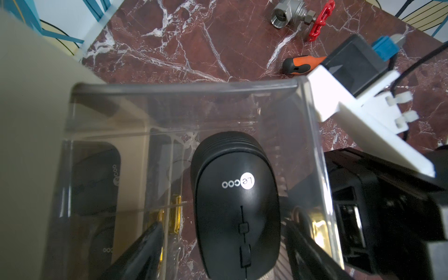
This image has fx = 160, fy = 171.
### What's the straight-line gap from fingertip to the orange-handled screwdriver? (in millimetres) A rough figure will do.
303 mm

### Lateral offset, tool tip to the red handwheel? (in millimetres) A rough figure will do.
right: 184 mm

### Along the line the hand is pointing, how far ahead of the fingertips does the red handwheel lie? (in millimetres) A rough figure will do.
280 mm

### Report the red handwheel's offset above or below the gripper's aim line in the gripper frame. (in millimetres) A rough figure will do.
up: 154 mm

